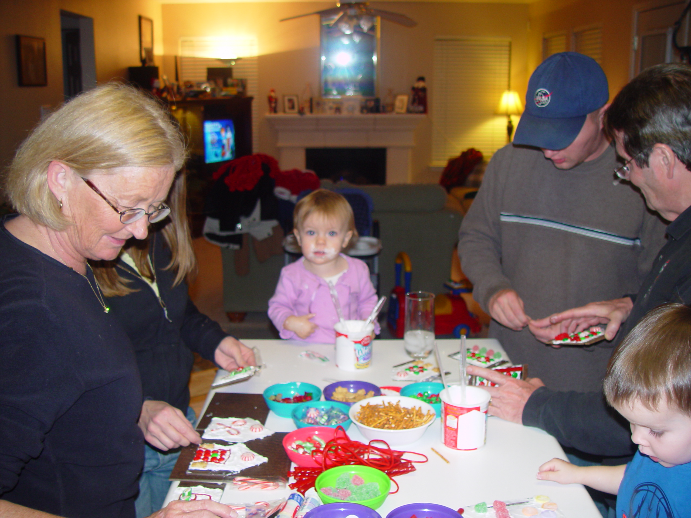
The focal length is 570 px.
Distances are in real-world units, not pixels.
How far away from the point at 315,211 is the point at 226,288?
2510 millimetres

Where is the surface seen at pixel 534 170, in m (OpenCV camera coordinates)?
(0.61, -0.28, 1.82)

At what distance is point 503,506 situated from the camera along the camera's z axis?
1.00 m

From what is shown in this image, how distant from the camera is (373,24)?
205 inches

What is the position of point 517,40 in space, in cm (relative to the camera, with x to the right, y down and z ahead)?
(251, -318, 826)

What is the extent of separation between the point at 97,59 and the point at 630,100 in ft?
19.2

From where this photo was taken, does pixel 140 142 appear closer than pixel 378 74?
Yes

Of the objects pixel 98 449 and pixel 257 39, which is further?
pixel 257 39

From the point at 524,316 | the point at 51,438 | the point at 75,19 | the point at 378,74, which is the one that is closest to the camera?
the point at 51,438

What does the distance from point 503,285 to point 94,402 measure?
48.7 inches

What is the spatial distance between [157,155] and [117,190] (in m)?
0.10

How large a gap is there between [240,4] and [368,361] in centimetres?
762

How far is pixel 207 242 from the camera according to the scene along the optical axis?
23.2ft

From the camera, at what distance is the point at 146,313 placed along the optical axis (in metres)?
1.45

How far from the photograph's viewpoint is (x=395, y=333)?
3859 mm

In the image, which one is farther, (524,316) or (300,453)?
(524,316)

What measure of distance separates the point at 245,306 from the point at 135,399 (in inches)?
130

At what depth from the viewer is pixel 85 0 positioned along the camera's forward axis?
18.3 feet

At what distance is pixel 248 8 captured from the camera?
26.3ft

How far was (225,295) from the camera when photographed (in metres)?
4.36

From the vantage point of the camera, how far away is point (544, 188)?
1793mm

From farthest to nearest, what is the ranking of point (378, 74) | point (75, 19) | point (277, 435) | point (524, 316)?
point (378, 74)
point (75, 19)
point (524, 316)
point (277, 435)

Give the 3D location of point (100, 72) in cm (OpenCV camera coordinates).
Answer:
(-256, -195, 591)
